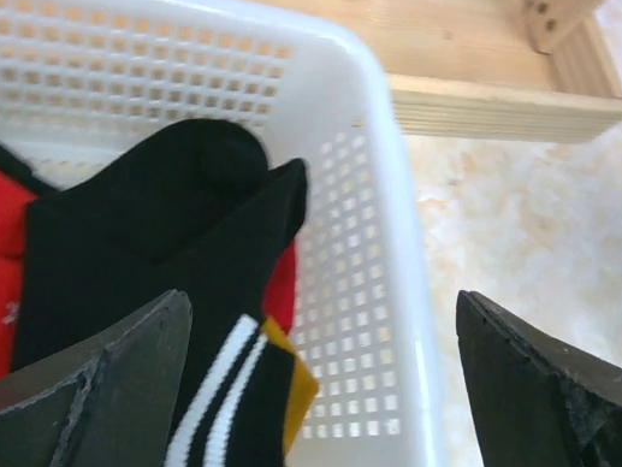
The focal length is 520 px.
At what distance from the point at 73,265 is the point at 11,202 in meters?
0.051

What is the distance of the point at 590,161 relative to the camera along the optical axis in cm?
48.0

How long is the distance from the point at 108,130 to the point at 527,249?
1.053ft

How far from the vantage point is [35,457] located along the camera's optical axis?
72 millimetres

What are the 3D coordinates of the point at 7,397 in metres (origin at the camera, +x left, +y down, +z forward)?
(0.044, 0.024, 0.076)

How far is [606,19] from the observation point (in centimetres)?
57.8

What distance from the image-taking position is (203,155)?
30.1 centimetres

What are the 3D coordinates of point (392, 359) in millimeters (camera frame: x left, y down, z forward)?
(-37, 57, 236)

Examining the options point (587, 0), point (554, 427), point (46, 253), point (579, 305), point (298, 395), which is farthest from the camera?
point (587, 0)

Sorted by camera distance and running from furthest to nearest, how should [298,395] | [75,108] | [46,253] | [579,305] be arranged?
1. [579,305]
2. [75,108]
3. [298,395]
4. [46,253]

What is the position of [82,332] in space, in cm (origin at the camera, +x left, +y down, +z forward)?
(8.8, 3.8, 20.0)

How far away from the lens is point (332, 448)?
0.850ft

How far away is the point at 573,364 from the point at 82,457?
3.38 inches

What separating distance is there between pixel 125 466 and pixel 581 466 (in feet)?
0.271

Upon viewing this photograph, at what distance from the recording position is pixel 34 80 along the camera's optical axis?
0.912 feet

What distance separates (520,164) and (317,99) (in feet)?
0.760

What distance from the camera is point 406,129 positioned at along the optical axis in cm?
40.4

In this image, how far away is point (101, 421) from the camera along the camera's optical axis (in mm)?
92

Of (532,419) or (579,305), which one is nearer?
(532,419)

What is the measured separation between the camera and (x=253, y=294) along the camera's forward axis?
23.6cm

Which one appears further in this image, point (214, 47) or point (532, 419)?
point (214, 47)

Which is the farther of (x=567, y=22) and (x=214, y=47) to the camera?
(x=567, y=22)

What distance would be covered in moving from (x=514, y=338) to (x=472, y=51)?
422 mm
